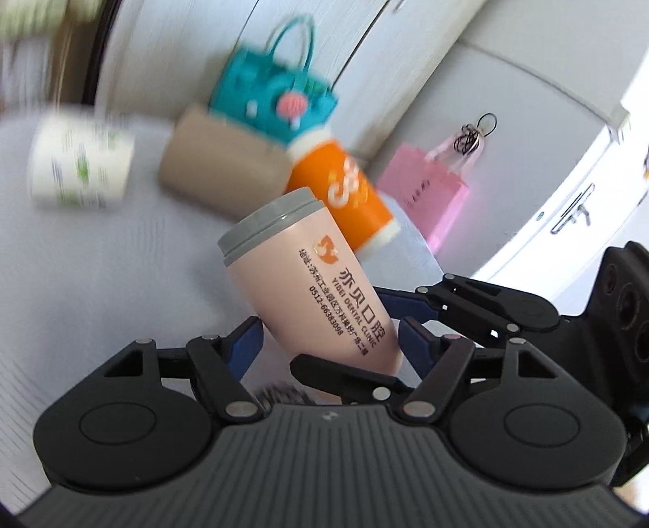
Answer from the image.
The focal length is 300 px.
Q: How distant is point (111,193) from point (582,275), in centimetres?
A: 172.1cm
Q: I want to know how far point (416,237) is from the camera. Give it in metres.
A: 0.459m
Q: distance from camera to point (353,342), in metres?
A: 0.132m
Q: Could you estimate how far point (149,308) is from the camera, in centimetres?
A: 16.5cm
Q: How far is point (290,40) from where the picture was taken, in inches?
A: 27.5in
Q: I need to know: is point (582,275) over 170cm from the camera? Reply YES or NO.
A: NO
